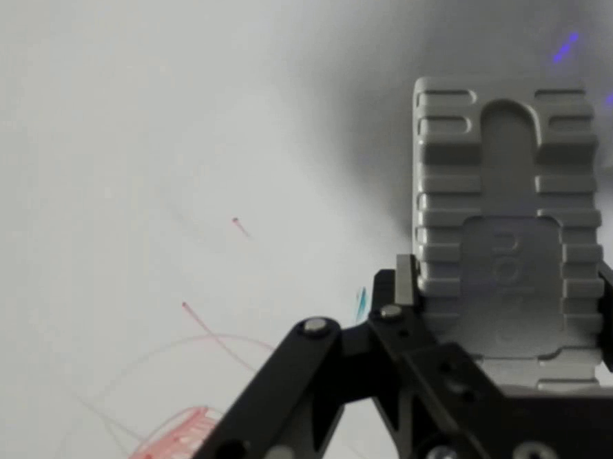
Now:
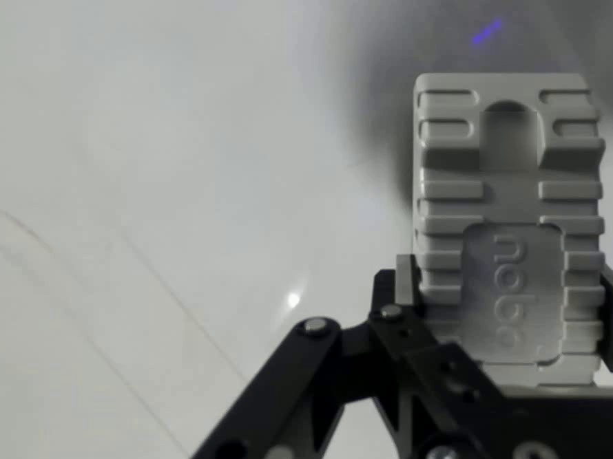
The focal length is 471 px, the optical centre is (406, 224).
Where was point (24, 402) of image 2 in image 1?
out of view
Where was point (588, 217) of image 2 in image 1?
moved
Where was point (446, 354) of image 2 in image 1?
on the gripper
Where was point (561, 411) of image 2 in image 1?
on the gripper
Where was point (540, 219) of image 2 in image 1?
moved
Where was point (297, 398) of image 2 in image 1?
on the gripper
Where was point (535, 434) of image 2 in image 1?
on the gripper
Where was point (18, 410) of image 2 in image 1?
out of view
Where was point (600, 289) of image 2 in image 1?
on the gripper
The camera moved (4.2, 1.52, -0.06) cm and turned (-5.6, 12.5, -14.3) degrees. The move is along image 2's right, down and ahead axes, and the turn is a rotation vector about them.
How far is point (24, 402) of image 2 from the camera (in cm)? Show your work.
Match in image 1: out of view, so can't triangulate
Depth ~ 23.7 cm
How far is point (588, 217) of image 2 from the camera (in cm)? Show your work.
Match in image 1: it moved, so can't triangulate
Depth ~ 14.0 cm
